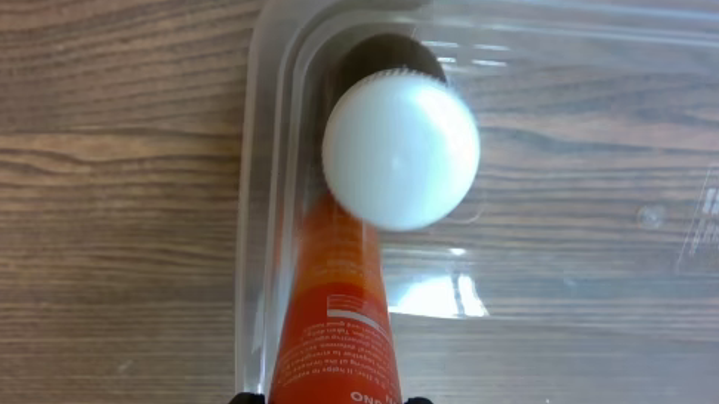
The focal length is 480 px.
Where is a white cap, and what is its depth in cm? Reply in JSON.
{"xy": [401, 135], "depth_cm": 8.5}
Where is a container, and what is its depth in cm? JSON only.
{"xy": [595, 296], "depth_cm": 22.0}
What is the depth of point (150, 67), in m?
0.191
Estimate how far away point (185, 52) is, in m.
0.189
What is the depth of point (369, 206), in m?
0.091
